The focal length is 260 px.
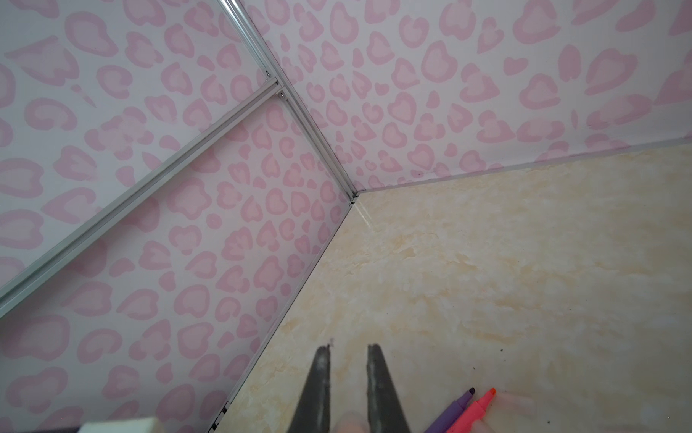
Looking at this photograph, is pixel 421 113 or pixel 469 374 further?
pixel 421 113

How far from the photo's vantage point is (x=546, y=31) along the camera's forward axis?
0.411 metres

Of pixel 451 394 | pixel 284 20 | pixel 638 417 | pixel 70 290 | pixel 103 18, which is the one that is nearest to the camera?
pixel 638 417

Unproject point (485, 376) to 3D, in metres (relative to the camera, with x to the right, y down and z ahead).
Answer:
(0.178, 0.191, 0.327)

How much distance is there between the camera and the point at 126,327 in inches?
19.34

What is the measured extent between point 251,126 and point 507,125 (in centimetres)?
60.7

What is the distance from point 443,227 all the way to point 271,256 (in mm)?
454

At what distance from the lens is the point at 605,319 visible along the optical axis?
30.1cm

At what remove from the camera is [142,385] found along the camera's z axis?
1.655 feet

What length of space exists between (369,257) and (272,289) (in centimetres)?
29.4

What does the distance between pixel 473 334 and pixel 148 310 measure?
1.975 ft

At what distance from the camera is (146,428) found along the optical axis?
7.8 cm

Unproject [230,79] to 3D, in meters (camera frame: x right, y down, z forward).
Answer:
(-0.292, -0.325, 0.646)

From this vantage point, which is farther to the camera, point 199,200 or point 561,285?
point 199,200

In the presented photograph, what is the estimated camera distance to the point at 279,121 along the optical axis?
2.428 feet

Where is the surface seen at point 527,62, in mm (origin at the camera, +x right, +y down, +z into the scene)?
(318, -252, 448)

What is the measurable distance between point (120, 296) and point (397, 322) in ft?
1.719

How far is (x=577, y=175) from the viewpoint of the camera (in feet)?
1.485

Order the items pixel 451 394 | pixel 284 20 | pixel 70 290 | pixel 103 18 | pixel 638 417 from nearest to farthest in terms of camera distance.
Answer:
1. pixel 638 417
2. pixel 451 394
3. pixel 70 290
4. pixel 103 18
5. pixel 284 20

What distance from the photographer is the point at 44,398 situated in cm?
41.5

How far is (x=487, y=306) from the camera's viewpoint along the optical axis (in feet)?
1.260

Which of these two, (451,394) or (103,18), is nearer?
(451,394)

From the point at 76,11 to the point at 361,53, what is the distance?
53.4 centimetres
